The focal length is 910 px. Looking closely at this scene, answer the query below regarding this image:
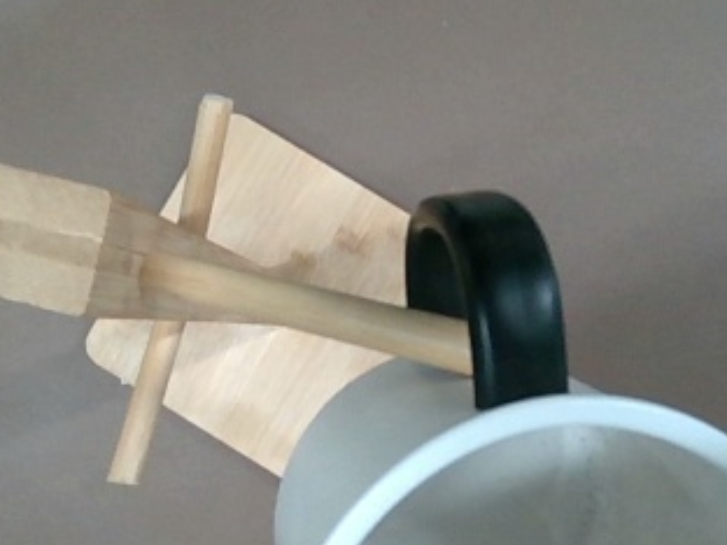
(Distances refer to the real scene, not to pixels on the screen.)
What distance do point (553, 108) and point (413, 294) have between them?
1.120 feet

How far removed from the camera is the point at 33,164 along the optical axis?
0.52 meters

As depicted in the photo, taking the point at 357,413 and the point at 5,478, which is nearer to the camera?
the point at 357,413

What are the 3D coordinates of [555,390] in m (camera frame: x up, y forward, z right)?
(-0.019, 0.147, 0.031)

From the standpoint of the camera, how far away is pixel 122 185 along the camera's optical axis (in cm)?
51.9

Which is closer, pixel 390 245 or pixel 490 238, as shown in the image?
pixel 490 238

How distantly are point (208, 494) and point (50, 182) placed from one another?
361 millimetres

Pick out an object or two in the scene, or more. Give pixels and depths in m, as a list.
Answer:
- handle [497,294]: 0.146 m

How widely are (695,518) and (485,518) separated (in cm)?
5.3

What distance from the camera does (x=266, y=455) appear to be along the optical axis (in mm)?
496

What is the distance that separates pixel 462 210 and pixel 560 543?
10.2 cm

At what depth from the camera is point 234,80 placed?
1.706ft

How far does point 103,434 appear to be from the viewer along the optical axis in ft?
1.67

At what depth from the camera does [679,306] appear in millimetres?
503

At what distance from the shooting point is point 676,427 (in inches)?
5.67

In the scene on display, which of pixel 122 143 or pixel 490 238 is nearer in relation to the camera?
pixel 490 238

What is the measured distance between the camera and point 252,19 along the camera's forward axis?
0.52m

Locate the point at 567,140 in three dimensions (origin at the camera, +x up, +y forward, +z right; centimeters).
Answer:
(7.3, 51.1, 11.4)
